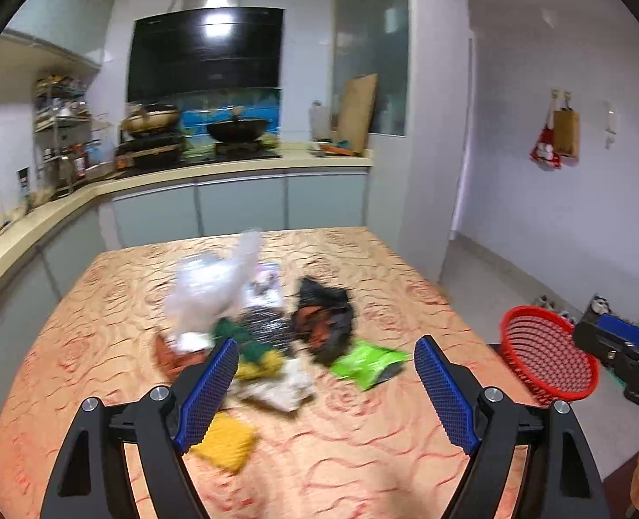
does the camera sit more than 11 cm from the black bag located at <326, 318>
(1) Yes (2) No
1
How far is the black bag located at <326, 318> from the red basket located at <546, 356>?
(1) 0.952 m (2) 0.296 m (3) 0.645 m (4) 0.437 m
4
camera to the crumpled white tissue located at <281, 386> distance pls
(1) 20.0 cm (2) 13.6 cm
1
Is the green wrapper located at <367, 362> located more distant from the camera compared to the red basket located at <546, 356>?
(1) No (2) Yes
1
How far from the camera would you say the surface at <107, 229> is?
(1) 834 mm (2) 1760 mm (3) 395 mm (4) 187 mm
1
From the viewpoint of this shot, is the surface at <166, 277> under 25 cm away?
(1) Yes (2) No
2
